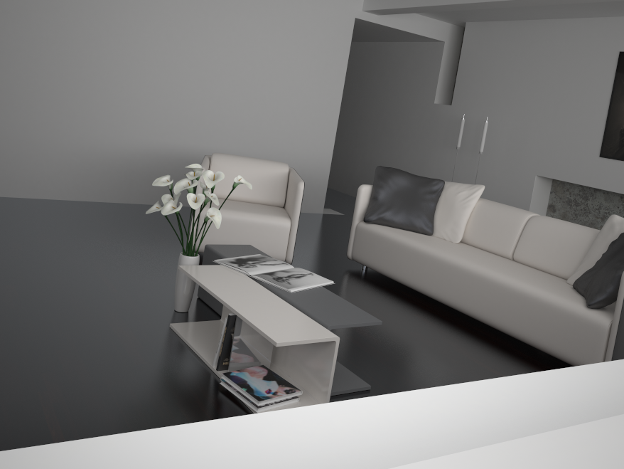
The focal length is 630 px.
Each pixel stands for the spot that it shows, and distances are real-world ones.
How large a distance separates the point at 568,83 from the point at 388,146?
2.84m

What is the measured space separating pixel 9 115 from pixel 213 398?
12.6 feet

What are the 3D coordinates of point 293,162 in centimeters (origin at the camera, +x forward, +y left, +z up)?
(688, 20, 79)

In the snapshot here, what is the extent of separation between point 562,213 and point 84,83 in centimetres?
489

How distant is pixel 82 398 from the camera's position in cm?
244

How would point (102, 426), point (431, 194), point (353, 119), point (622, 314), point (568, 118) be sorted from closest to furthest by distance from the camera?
point (102, 426), point (622, 314), point (431, 194), point (568, 118), point (353, 119)

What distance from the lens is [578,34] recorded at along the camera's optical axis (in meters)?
5.99

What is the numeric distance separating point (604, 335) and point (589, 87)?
11.4 feet

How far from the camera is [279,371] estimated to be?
290cm

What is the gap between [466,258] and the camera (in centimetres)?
413

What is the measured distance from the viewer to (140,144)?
19.5 feet

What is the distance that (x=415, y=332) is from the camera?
375cm

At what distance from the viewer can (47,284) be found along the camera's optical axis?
11.7 feet

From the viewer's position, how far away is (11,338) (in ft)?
9.28

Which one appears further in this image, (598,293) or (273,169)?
(273,169)

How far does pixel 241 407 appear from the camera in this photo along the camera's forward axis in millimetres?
2567

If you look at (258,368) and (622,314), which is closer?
(258,368)

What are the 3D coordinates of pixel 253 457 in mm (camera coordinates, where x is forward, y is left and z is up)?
(622, 55, -207)

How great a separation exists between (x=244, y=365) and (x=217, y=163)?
2.47m

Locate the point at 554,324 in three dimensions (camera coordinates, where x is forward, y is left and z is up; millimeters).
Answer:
(3507, -1333, -486)

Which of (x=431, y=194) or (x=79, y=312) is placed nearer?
(x=79, y=312)

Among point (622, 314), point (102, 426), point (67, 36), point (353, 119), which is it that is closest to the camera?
point (102, 426)

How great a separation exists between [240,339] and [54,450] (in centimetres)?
220
